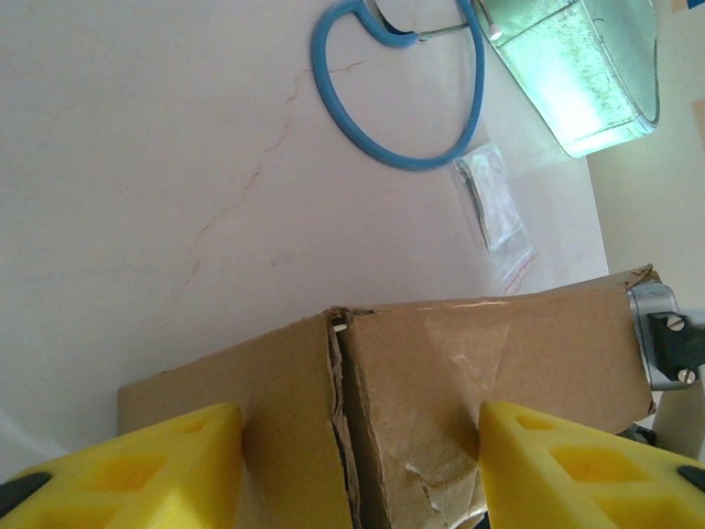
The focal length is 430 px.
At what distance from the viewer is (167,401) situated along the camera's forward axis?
0.136 metres

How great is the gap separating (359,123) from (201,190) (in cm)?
13.1

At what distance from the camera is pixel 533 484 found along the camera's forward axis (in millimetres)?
64

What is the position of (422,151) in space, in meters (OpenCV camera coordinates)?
(0.055, -0.089, 0.343)

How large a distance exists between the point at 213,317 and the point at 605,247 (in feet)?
2.005

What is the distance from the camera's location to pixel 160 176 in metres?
0.205

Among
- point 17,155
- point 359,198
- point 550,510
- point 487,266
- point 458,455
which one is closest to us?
point 550,510

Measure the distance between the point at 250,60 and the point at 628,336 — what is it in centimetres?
23.4

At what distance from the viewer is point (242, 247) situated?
228 millimetres

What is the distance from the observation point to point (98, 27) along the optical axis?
19.7cm

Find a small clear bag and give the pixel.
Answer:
[496,203]

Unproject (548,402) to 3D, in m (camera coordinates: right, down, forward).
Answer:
(0.052, 0.037, 0.114)

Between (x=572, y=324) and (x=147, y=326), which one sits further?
(x=147, y=326)

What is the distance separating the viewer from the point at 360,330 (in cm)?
8.0

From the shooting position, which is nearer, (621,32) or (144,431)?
(144,431)

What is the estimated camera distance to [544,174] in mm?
486

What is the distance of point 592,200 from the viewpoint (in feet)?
1.877

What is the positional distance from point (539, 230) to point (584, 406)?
363 millimetres
